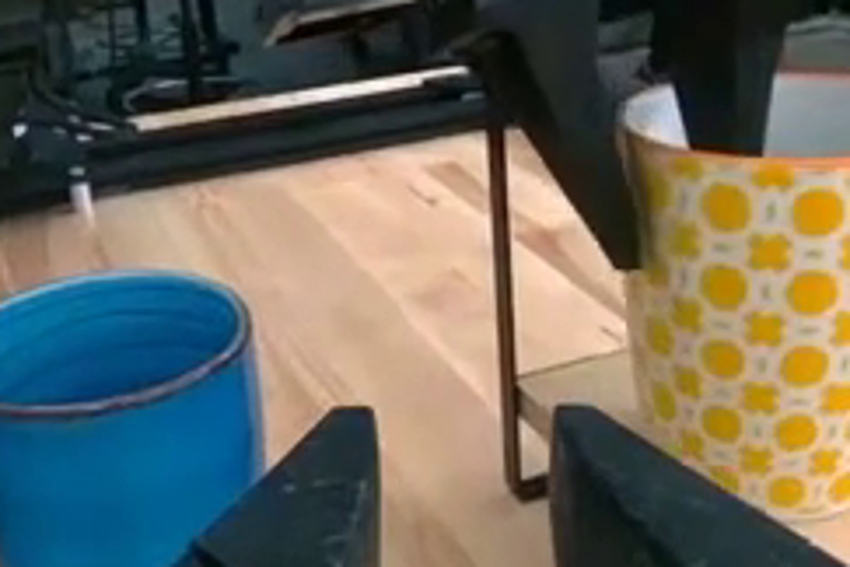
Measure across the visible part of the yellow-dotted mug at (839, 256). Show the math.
Physical size ~ 12.1 cm
Edge pixels: (833, 80), (849, 503)
Apparent size = sqrt((849 - 833)**2 + (503 - 80)**2) = 423 px
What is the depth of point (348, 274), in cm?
59.4
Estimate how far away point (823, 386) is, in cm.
28.2
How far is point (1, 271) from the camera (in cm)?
62.7
